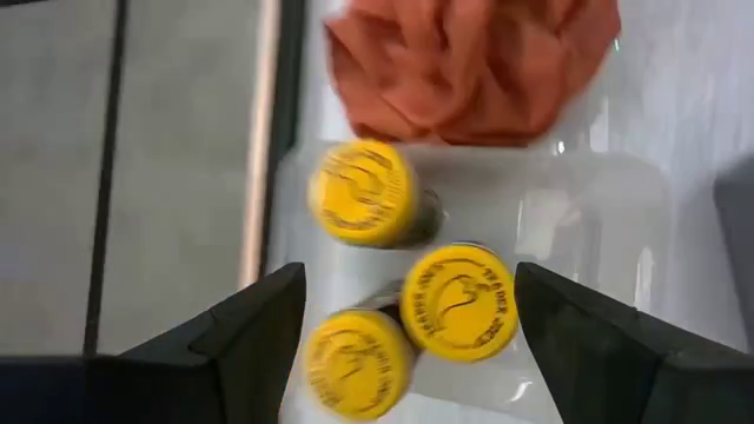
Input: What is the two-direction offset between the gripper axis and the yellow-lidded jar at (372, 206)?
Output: 0.5 inches to the left; 0.1 inches up
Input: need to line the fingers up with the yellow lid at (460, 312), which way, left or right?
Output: Right
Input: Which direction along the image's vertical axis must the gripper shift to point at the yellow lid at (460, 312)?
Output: Down
